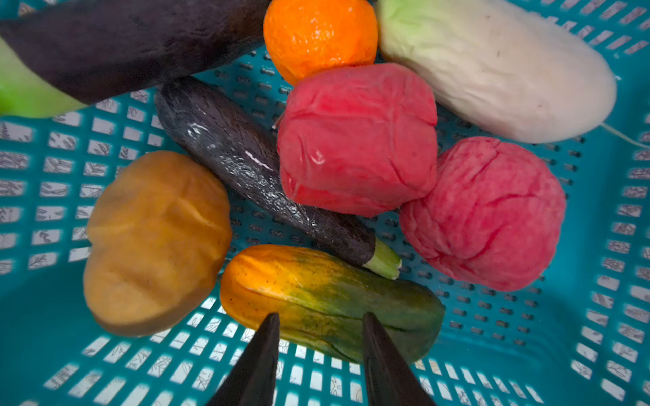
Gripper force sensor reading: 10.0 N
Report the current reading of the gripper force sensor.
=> The gripper force sensor reads 10.0 N.
Give the two-axis move, ignoring depth, that centers the gripper on the food seen at (357,140). (Unit: metres)
=> Right: 0.016 m, then up: 0.066 m
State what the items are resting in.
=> They are resting in a teal plastic basket with many small slots.
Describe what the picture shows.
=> Several imitation-looking fruits and vegetables, including dark eggplant-like ones, a bright orange one and two wrinkled pinkish-red ones, lie in a teal basket above a pair of dark gripper fingers.
What depth does the camera see the white radish seen at (493,67) at in metres?
=> 0.102 m
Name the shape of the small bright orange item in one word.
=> Round
